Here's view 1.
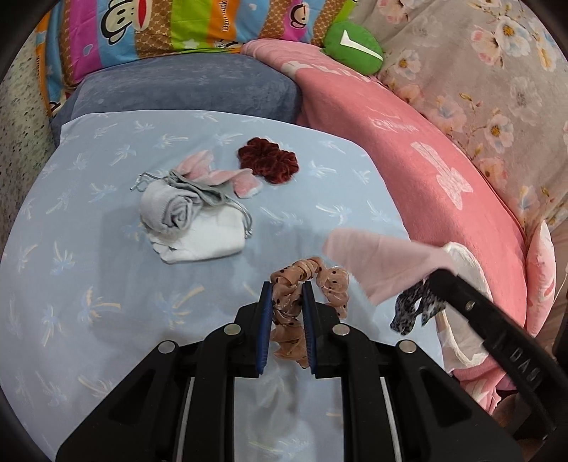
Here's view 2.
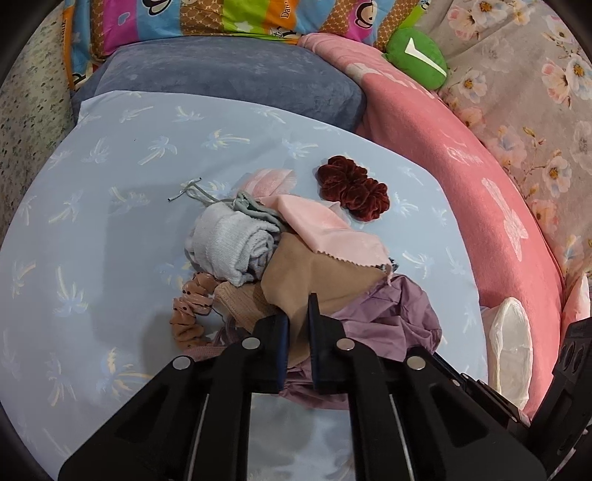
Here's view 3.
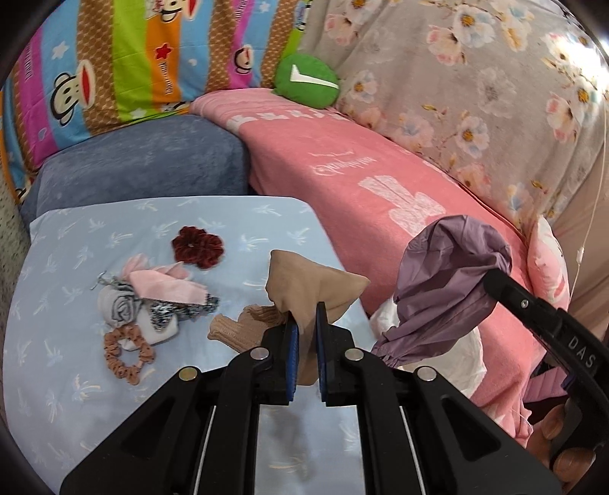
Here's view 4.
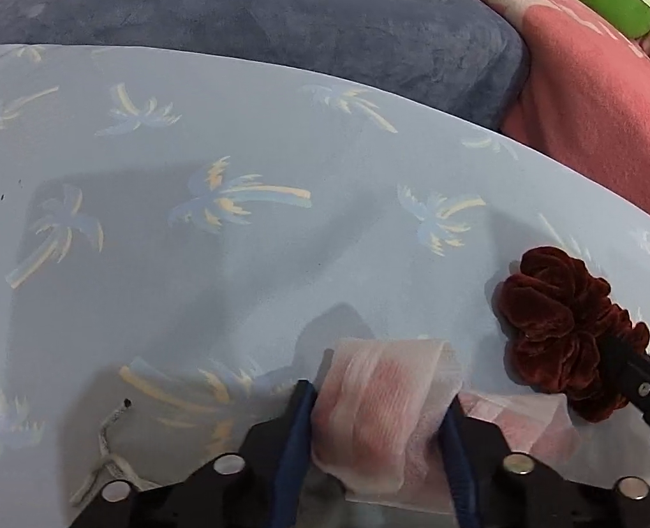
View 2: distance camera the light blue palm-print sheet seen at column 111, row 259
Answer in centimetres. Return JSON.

{"value_cm": 13.9}

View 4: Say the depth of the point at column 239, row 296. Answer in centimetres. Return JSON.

{"value_cm": 13.7}

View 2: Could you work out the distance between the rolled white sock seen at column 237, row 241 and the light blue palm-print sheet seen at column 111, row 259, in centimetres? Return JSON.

{"value_cm": 12.1}

